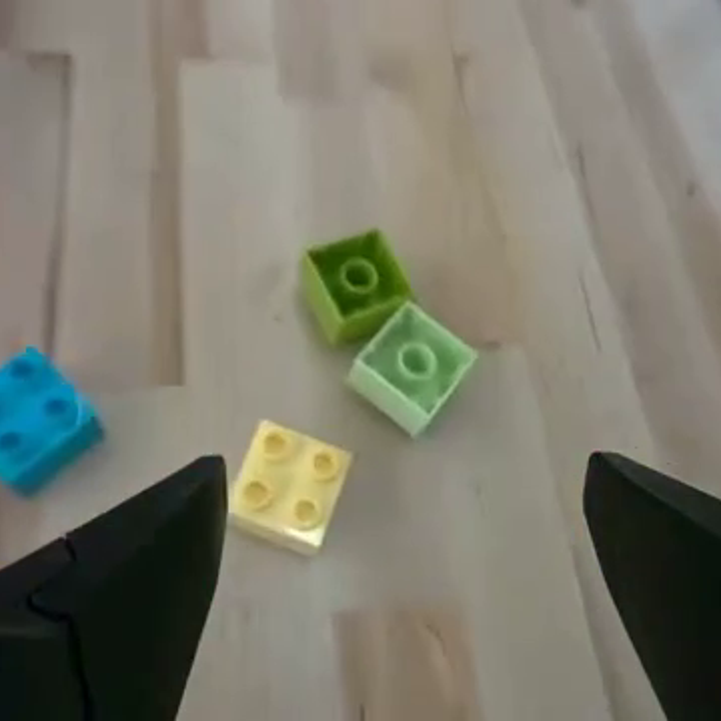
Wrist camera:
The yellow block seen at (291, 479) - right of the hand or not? No
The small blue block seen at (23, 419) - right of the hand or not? No
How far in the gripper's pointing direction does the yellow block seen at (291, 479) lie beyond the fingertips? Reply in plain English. Around 8.1 centimeters to go.
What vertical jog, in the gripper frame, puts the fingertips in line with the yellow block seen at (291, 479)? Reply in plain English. The up/down move of the end effector in its own frame that lines it up with the yellow block seen at (291, 479) is 4.6 centimeters down.
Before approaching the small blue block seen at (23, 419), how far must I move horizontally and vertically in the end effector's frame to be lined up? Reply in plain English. Shift 10.8 centimeters to the left and 2.5 centimeters down.
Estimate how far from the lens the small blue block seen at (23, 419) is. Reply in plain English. Close to 19.2 centimeters.
